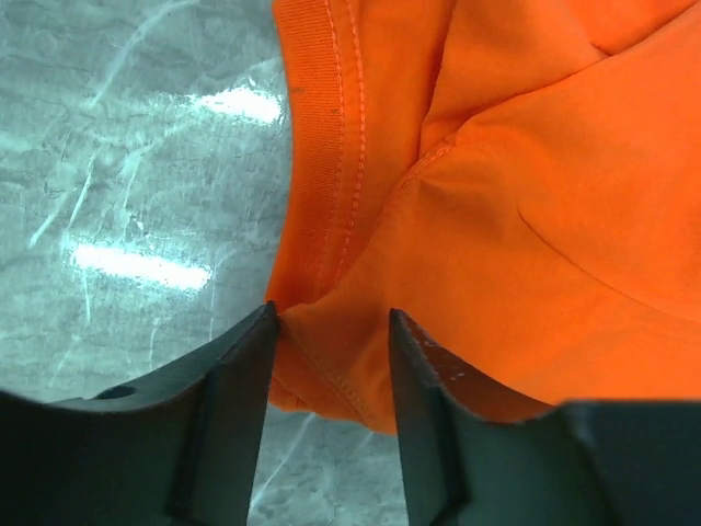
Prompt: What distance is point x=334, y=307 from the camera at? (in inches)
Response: 5.9 inches

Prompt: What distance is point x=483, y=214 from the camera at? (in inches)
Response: 6.3 inches

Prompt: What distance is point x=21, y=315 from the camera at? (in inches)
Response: 6.3 inches

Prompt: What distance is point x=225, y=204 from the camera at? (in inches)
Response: 6.5 inches

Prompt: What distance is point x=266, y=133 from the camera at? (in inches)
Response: 6.3 inches

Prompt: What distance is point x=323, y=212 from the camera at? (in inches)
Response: 6.4 inches

